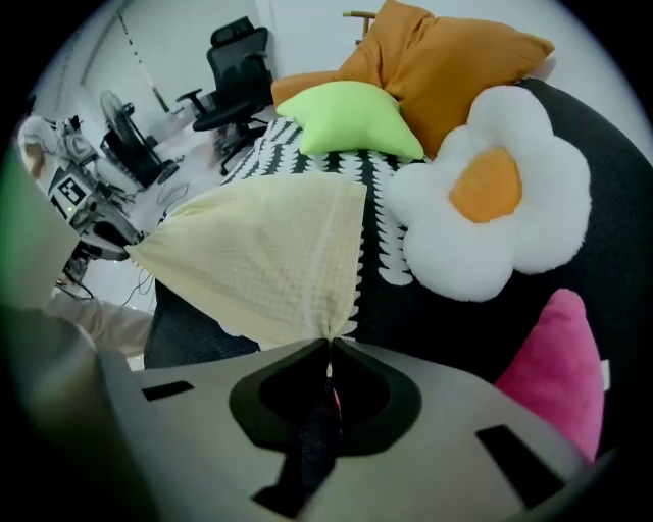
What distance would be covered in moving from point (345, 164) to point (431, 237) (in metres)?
0.212

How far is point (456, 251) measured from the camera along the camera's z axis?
14.8 cm

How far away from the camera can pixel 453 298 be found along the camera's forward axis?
0.148 meters

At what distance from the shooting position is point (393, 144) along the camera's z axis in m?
0.241

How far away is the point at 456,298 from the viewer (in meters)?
0.144

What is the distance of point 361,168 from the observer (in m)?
0.268

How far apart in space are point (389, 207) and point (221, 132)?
175.0cm

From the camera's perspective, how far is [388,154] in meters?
0.284

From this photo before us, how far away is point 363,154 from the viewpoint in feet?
0.926

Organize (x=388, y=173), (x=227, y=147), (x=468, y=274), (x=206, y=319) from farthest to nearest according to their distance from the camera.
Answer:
(x=227, y=147), (x=388, y=173), (x=206, y=319), (x=468, y=274)

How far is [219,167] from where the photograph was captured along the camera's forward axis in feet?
3.470

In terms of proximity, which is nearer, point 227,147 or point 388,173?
point 388,173

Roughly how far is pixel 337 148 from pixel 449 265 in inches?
10.89

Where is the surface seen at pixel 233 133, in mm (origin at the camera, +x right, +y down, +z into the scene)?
(-913, -1216, 1091)

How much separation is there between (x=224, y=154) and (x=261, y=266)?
65.31 inches

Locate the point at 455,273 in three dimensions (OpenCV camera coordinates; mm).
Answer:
(142, 16, 142)

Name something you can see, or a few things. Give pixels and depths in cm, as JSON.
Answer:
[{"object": "shorts", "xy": [265, 256], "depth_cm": 18.2}]

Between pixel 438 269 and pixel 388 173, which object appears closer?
pixel 438 269
